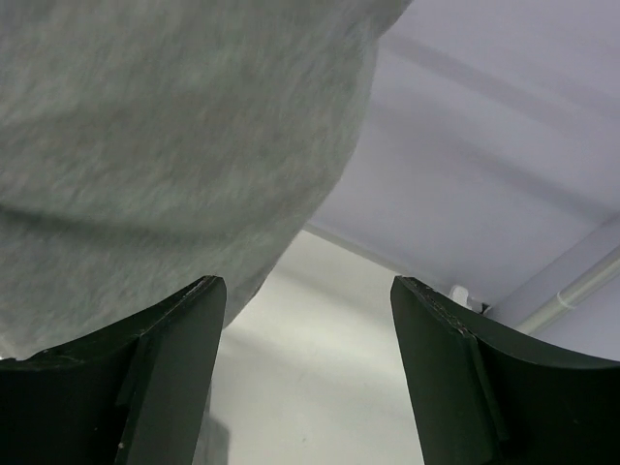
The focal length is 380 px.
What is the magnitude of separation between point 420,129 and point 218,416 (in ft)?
1.601

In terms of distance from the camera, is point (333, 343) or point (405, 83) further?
point (333, 343)

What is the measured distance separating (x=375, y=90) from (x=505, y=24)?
6.96 inches

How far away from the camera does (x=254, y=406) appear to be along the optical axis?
50.1 cm

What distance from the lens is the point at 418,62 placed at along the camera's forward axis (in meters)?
0.512

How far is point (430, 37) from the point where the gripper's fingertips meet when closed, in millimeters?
462

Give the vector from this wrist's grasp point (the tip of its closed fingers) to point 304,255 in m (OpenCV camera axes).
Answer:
(-0.004, 0.023, 0.545)

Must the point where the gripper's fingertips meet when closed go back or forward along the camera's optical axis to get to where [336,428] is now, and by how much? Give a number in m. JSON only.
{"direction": "forward", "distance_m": 0.366}

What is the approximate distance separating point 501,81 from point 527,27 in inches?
2.67

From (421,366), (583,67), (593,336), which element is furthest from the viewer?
(593,336)

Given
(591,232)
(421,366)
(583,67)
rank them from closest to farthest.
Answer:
(421,366) < (583,67) < (591,232)

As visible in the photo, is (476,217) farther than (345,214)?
No

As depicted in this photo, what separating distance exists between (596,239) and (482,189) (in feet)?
0.620

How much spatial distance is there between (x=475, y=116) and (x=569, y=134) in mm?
126

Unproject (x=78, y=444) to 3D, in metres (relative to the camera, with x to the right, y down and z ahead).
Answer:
(-0.038, 0.035, 0.062)

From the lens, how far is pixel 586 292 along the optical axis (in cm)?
41.1

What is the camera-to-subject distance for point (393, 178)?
64.0cm

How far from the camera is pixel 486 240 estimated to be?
668 mm

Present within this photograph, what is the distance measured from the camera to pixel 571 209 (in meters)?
0.585

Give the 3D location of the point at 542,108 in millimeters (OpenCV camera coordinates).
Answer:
(316, -163, 504)

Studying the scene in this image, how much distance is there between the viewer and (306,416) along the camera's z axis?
51.3 centimetres

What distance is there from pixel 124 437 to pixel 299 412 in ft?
1.598

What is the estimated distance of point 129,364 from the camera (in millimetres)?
75

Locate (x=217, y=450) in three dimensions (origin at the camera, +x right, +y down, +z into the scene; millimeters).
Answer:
(-106, 262, 451)

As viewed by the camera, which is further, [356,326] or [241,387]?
[356,326]

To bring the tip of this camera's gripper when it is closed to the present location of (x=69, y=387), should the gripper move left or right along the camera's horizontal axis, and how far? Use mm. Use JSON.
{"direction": "left", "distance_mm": 36}

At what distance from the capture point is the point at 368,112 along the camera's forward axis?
0.579m
